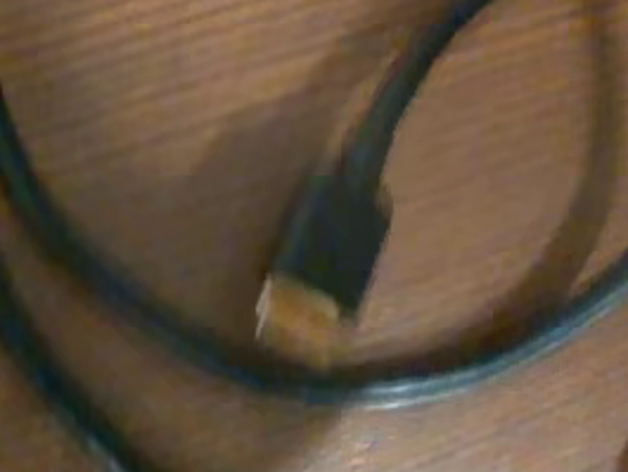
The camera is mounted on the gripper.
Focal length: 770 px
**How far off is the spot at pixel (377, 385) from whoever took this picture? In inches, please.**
5.1 in.

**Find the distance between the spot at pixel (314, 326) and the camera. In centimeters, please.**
12.9 cm.

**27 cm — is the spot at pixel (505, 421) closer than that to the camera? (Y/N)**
Y.

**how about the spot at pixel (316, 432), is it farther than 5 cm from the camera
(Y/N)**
Y.

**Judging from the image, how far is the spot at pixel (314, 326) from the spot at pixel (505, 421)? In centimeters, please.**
3.9 cm.

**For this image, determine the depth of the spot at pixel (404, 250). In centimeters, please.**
13.7 cm.

